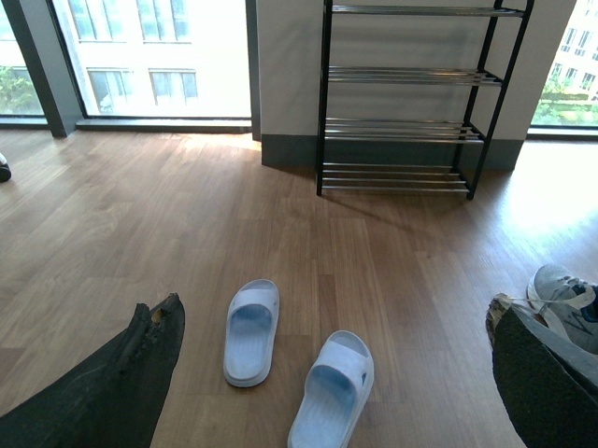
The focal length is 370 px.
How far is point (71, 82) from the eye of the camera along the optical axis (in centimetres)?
157.9

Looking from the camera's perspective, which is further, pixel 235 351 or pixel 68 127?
pixel 68 127

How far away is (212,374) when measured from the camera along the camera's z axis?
657mm

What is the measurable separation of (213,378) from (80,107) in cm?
152.4

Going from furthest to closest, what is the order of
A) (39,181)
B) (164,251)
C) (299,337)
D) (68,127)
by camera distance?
(68,127)
(39,181)
(164,251)
(299,337)

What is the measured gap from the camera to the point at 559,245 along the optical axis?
3.104 ft

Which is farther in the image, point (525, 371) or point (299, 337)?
point (299, 337)

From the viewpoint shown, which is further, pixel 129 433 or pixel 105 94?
pixel 105 94

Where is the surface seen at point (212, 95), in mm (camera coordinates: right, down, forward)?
(-391, -607, 1689)

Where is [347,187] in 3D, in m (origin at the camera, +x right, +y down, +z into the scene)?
(0.157, -0.136, 1.206)

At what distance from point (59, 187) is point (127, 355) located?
1395mm

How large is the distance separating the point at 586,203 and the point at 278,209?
933mm

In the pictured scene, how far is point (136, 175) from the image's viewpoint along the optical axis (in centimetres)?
130.4

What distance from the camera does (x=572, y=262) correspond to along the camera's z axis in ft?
2.92

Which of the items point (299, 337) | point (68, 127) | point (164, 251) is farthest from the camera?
point (68, 127)

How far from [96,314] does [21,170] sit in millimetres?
916

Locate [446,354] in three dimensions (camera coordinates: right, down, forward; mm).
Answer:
(272, 230, 683)

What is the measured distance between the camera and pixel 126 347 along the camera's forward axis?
0.08 metres

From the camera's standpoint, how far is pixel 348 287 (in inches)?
32.63

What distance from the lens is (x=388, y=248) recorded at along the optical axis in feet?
3.09

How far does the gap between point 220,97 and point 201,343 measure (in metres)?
1.29

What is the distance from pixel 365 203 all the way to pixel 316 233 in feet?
0.73

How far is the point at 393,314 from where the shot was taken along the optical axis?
2.506ft
